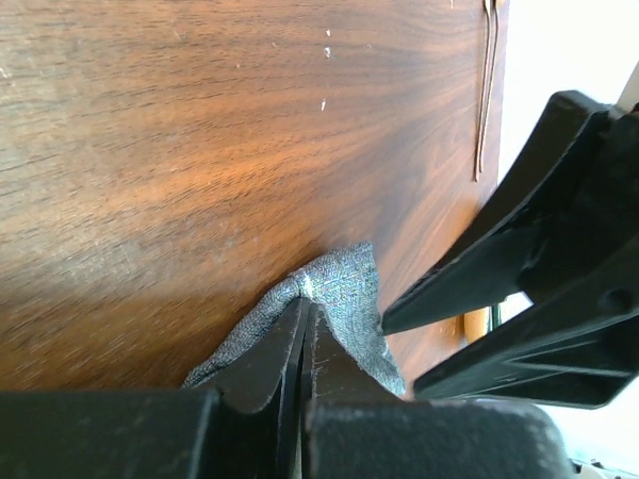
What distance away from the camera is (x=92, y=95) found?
0.085 meters

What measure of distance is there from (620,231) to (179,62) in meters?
0.159

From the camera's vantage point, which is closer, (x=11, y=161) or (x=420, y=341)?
(x=11, y=161)

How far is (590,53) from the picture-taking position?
49.4cm

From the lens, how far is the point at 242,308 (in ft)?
0.437

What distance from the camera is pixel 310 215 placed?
16.1 centimetres

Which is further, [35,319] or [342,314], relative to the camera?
[342,314]

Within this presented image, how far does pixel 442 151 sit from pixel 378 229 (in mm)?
123

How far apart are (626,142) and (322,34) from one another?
4.57 inches

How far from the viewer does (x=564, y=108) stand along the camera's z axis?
0.152m

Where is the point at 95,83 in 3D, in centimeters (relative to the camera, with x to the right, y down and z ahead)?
(-4.6, -3.2, 8.5)

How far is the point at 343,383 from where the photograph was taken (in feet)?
0.253

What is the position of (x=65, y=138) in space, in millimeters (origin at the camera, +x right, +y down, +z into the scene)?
(-49, -20, 81)

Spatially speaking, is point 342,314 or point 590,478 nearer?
point 342,314

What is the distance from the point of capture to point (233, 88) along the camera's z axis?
0.387 feet

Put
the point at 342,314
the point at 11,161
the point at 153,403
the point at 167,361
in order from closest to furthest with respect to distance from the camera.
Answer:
the point at 153,403 → the point at 11,161 → the point at 167,361 → the point at 342,314

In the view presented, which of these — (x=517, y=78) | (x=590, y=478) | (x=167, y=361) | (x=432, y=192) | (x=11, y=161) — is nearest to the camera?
(x=11, y=161)

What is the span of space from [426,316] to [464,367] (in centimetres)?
4.0

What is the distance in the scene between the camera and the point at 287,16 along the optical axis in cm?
13.4

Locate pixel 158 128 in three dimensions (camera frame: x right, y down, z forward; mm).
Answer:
(-38, -26, 99)

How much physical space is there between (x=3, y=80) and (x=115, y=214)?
0.102 feet

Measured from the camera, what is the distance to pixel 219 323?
0.125 metres

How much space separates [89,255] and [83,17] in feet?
0.155
